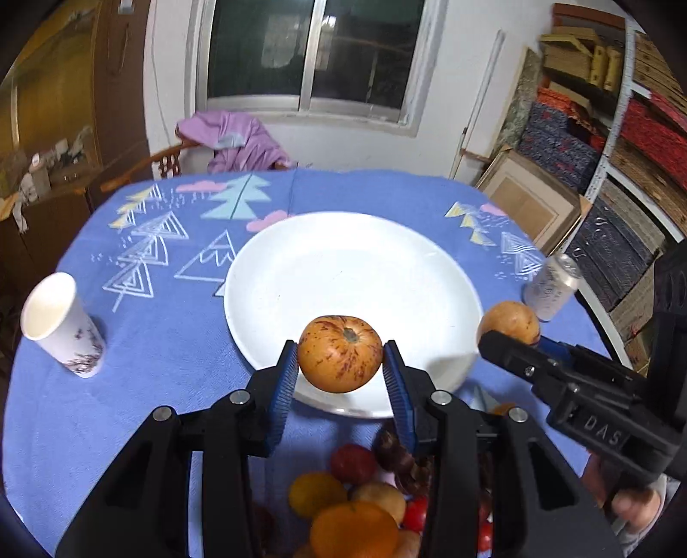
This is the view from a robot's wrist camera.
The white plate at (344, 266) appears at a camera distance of 0.311 metres.
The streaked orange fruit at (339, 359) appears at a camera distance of 0.110 metres.
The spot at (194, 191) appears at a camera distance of 0.392 metres.
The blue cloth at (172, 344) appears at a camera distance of 0.210 metres.
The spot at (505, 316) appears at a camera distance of 0.138 metres.
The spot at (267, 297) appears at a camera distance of 0.258 metres.
